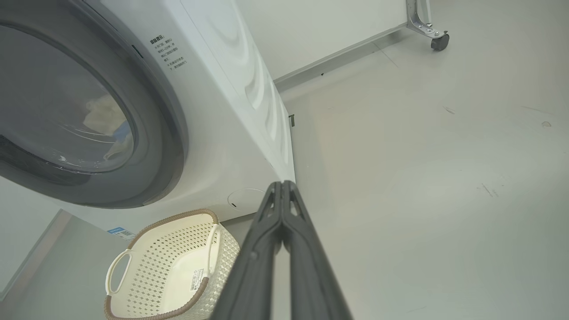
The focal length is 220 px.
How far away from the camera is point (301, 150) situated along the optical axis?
768mm

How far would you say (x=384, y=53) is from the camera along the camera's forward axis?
961 mm

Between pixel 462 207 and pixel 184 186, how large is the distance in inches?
24.47

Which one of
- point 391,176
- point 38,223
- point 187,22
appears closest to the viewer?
point 187,22

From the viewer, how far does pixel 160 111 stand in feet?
1.10

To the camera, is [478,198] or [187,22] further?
[478,198]

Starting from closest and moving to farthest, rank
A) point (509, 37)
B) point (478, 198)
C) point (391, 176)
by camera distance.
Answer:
point (478, 198), point (391, 176), point (509, 37)

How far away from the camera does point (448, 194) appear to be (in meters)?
0.48

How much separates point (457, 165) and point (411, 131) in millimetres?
164

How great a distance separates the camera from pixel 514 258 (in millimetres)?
366

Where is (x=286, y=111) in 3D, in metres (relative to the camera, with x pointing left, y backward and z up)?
(-0.014, -0.929, 0.276)

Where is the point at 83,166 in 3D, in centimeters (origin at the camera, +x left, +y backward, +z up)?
(45.2, -48.3, 2.2)

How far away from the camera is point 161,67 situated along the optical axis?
1.067ft

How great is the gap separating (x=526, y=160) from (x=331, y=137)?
48.7 cm

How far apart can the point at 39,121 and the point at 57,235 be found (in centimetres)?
103.9

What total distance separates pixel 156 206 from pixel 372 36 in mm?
1029

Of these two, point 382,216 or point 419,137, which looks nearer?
point 382,216

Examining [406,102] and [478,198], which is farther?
[406,102]

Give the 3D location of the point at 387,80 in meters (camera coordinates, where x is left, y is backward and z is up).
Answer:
(-0.399, -0.832, 0.369)

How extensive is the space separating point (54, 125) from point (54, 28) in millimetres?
309

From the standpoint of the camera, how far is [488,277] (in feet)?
1.20

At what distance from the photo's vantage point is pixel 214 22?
418 millimetres

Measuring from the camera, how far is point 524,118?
1.695 ft
